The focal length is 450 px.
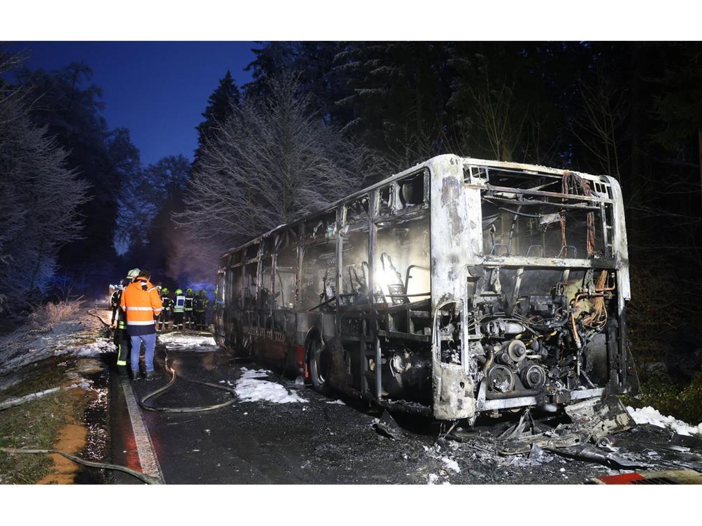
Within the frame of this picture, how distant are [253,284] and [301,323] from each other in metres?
3.20

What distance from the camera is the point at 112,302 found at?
546 inches

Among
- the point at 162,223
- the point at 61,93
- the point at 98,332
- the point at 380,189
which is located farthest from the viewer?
the point at 162,223

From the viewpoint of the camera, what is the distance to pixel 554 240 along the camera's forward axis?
635 centimetres

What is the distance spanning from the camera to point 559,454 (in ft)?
14.4

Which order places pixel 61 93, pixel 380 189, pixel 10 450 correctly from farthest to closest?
1. pixel 61 93
2. pixel 380 189
3. pixel 10 450

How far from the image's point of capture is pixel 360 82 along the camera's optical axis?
715 inches

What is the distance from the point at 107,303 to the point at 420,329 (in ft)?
121

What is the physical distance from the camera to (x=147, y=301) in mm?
8048

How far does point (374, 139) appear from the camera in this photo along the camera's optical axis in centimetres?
1770

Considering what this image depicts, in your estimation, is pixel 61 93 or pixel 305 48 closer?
pixel 305 48

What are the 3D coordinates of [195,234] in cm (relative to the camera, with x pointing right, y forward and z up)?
(-785, 2275, 142)

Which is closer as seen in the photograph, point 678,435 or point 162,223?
point 678,435

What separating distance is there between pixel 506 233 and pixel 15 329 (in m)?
21.7

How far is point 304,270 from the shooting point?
837 centimetres

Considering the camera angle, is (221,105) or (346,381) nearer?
(346,381)

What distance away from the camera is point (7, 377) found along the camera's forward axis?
10456 millimetres

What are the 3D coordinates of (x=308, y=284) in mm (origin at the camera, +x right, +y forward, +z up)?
(-804, 8416, -394)

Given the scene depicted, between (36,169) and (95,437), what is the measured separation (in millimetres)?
22872

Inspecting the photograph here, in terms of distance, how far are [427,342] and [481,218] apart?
4.86ft

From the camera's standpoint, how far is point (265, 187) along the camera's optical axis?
18242 millimetres

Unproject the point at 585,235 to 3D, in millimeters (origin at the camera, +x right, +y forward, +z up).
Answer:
(3178, 6094, 372)

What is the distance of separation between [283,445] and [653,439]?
12.9ft
